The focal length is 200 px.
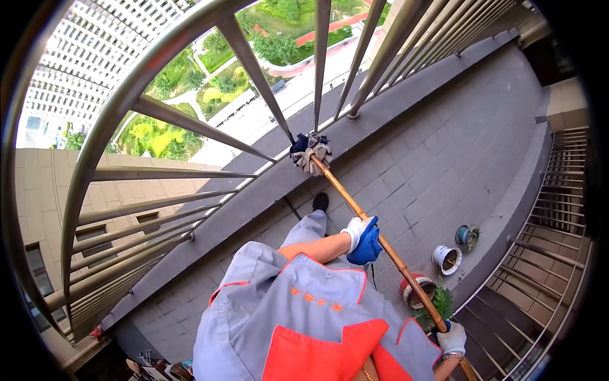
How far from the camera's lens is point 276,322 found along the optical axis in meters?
0.177

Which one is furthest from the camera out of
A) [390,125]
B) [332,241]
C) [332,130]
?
[390,125]

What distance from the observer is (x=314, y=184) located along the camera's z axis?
129.9 cm

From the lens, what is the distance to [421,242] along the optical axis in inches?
49.95

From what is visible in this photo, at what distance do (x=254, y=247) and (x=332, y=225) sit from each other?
0.997 meters

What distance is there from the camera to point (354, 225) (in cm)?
50.7

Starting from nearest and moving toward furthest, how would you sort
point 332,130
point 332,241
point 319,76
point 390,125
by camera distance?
1. point 319,76
2. point 332,241
3. point 332,130
4. point 390,125

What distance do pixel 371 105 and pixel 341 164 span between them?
19.30 inches

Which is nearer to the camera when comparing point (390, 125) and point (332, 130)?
point (332, 130)

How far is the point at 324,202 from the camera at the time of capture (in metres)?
1.296

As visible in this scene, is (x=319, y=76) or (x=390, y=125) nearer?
(x=319, y=76)

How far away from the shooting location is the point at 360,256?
50.3cm

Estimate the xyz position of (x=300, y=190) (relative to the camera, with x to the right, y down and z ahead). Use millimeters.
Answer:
(-6, -15, 1305)

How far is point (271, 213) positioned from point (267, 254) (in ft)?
3.305

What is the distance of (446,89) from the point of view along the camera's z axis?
42.87 inches

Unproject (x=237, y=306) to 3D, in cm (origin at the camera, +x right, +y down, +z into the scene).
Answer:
(-7.1, 12.6, 18.1)

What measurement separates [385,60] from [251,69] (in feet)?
1.455

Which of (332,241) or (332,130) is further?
(332,130)

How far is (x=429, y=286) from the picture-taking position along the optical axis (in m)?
1.080

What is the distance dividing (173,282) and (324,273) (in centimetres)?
181.4

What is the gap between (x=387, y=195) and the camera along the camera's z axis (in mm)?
1272

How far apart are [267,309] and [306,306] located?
0.215 feet

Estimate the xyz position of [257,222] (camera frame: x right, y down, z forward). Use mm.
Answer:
(-314, 211, 1343)
